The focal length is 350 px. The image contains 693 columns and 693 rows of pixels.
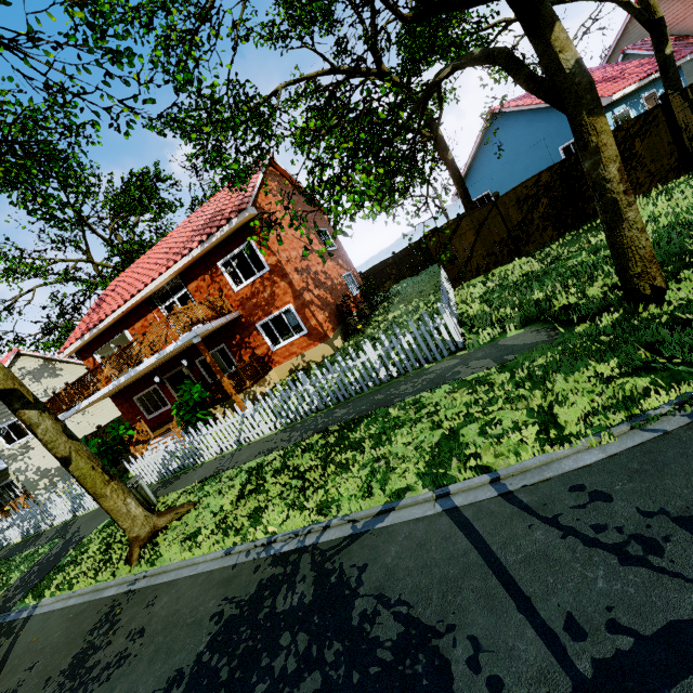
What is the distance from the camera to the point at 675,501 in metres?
2.77

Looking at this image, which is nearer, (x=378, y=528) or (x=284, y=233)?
(x=378, y=528)

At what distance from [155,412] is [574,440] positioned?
2031 centimetres

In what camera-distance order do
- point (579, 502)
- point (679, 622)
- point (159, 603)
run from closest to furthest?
point (679, 622)
point (579, 502)
point (159, 603)

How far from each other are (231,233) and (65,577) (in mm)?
11814

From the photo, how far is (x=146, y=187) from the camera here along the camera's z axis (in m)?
24.2

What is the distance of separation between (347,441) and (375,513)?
2335 mm

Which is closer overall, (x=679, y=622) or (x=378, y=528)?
(x=679, y=622)

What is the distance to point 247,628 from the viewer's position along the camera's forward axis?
3959 mm

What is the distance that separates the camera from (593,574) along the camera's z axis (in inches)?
103

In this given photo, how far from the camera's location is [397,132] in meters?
6.88

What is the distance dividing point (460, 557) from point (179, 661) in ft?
11.7

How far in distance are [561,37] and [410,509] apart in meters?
7.04

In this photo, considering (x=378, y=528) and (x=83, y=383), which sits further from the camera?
(x=83, y=383)

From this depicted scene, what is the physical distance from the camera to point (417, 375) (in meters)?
7.97

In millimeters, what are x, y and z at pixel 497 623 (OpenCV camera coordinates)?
(1161, 2127, 2664)

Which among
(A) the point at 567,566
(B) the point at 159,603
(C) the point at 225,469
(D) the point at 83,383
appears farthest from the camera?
(D) the point at 83,383

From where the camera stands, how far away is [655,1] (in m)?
12.4

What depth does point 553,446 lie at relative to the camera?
3.88 metres

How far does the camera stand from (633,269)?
5387 millimetres

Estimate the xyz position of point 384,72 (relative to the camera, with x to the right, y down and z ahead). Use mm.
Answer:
(1634, -11666, 14727)

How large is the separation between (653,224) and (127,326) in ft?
66.2

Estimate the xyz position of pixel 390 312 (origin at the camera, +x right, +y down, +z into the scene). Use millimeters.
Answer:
(2138, -1663, 16891)
